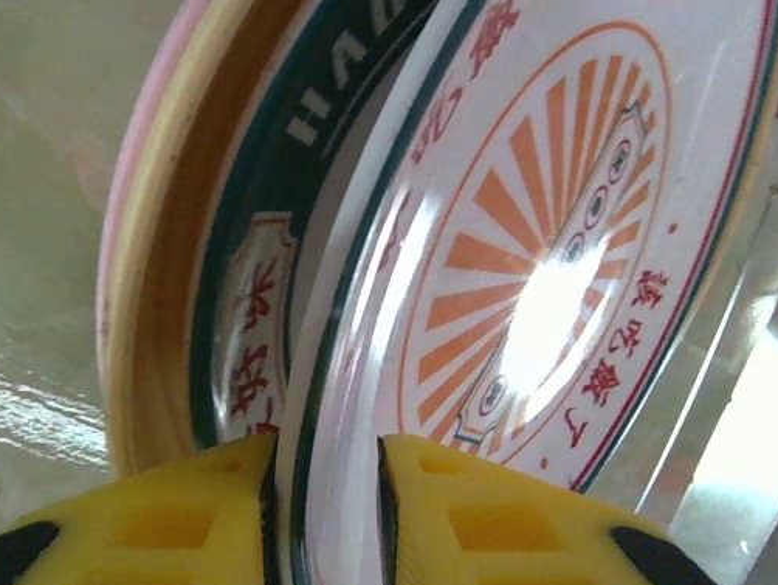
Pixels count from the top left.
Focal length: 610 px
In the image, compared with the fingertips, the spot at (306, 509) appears lower.
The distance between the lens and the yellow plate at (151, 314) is 3 inches.
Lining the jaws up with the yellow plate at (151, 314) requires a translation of 1 inch to the left and 1 inch up.
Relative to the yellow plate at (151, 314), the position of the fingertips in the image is lower.
